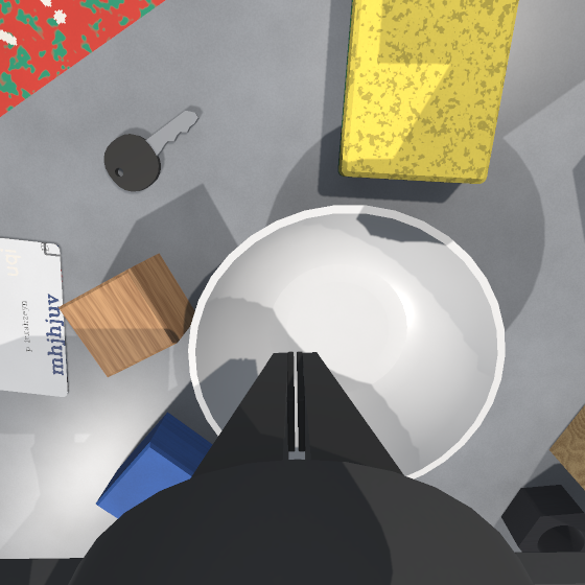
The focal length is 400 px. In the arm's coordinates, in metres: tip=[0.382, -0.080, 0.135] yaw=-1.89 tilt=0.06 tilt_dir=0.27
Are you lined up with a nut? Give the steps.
Nut: at (543, 515)
Spot straight below the gripper: (299, 310)
Error right in the picture ≈ 0.127 m
Error up in the picture ≈ -0.109 m
Picture right, in the arm's axes = (cos(yaw), sin(yaw)) = (cos(-1.89), sin(-1.89)) = (-0.314, -0.949)
Picture up, in the arm's axes = (-sin(yaw), cos(yaw)) = (0.949, -0.314)
Move = error right × picture right + error up × picture up = 0.127 × (-0.314, -0.949) + (-0.109) × (0.949, -0.314) = (-0.143, -0.086) m
Target = tip + move = (0.382, -0.080) + (-0.143, -0.086) = (0.239, -0.166) m
Length of the move = √((-0.143)² + (-0.086)²) = 0.167 m
Lined up (within 0.02 m)? 0.167 ≥ 0.02, so no
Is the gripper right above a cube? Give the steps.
Cube: at (131, 316)
Spot straight below the gripper: (299, 310)
Error right in the picture ≈ -0.070 m
Error up in the picture ≈ 0.009 m
Picture right, in the arm's axes = (cos(yaw), sin(yaw)) = (cos(-1.89), sin(-1.89)) = (-0.314, -0.949)
Picture up, in the arm's axes = (-sin(yaw), cos(yaw)) = (0.949, -0.314)
Move = error right × picture right + error up × picture up = -0.070 × (-0.314, -0.949) + 0.009 × (0.949, -0.314) = (0.031, 0.064) m
Target = tip + move = (0.382, -0.080) + (0.031, 0.064) = (0.413, -0.016) m
Length of the move = √(0.031² + 0.064²) = 0.071 m
Lined up (within 0.02 m)? 0.071 ≥ 0.02, so no
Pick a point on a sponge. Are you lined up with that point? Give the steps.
Sponge: at (424, 88)
Spot straight below the gripper: (299, 310)
Error right in the picture ≈ 0.050 m
Error up in the picture ≈ 0.095 m
Picture right, in the arm's axes = (cos(yaw), sin(yaw)) = (cos(-1.89), sin(-1.89)) = (-0.314, -0.949)
Picture up, in the arm's axes = (-sin(yaw), cos(yaw)) = (0.949, -0.314)
Move = error right × picture right + error up × picture up = 0.050 × (-0.314, -0.949) + 0.095 × (0.949, -0.314) = (0.074, -0.077) m
Target = tip + move = (0.382, -0.080) + (0.074, -0.077) = (0.456, -0.157) m
Length of the move = √(0.074² + (-0.077)²) = 0.107 m
Lined up (within 0.02 m)? 0.107 ≥ 0.02, so no
